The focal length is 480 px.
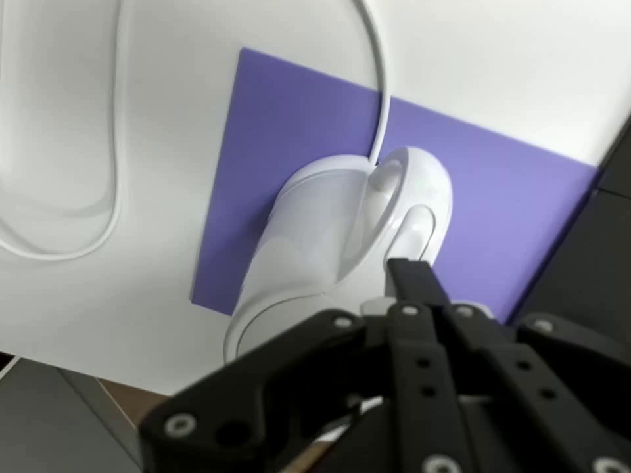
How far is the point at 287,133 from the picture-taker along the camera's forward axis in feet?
1.300

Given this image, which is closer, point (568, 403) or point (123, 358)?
point (568, 403)

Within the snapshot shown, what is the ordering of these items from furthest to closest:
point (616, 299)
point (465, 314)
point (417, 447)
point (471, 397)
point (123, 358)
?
1. point (123, 358)
2. point (616, 299)
3. point (465, 314)
4. point (471, 397)
5. point (417, 447)

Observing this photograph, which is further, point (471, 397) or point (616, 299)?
point (616, 299)

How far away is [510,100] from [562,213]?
107 millimetres

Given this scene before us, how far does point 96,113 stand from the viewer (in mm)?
414

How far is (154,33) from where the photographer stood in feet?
1.230

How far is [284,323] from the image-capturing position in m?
0.266

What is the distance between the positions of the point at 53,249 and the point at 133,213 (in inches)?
4.19

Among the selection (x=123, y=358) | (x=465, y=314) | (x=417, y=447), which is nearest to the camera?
(x=417, y=447)

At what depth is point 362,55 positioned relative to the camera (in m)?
0.358

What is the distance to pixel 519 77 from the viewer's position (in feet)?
1.146

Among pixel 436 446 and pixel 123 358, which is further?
pixel 123 358

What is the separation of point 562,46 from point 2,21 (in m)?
0.421

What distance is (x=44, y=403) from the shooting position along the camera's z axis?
52.14 inches

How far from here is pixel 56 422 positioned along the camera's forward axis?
1356 mm

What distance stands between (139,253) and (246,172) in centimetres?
14.9

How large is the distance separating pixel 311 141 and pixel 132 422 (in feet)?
5.062

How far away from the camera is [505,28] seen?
335 millimetres

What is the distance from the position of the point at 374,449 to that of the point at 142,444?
0.128ft

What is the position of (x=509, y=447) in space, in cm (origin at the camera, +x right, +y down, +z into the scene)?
(3.4, 3.7, 8.4)

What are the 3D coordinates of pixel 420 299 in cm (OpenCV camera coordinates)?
(3.0, 1.8, 13.7)

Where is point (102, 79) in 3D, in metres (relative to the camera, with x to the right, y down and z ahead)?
(-0.174, -0.129, 0.399)
